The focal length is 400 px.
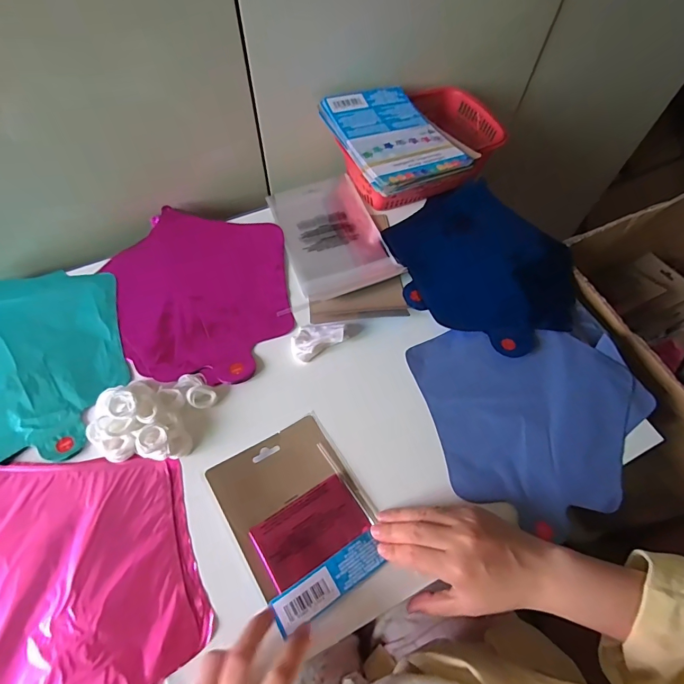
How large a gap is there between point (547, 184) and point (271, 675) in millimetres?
1361

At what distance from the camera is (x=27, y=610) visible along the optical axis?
12.87 inches

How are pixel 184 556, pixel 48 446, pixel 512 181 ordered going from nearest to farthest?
pixel 184 556 → pixel 48 446 → pixel 512 181

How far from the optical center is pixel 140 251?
52.0cm

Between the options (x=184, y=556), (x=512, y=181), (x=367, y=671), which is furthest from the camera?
(x=512, y=181)

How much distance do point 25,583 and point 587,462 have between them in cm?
52.2

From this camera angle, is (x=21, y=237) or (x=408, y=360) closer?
(x=408, y=360)

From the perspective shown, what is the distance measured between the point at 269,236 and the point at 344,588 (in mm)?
410

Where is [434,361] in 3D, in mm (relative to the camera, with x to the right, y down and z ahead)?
(104, 22, 449)

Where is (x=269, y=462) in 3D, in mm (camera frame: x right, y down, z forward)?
(-69, 116, 382)

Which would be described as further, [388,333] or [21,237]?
[21,237]

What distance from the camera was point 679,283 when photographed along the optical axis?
2.387 ft

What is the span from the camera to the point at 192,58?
646mm

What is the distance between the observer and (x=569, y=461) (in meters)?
0.396

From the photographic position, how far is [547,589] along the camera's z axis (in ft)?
1.011

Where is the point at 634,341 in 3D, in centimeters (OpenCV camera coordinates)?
(36.7, 0.0, 50.1)

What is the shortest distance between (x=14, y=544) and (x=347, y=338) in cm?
36.2

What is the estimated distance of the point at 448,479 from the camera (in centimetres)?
38.9

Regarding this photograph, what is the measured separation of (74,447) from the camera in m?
0.394

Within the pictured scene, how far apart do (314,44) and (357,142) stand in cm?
28.0

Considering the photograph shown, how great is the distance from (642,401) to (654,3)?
887mm

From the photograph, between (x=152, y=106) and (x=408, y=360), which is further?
(x=152, y=106)

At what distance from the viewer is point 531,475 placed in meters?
0.391
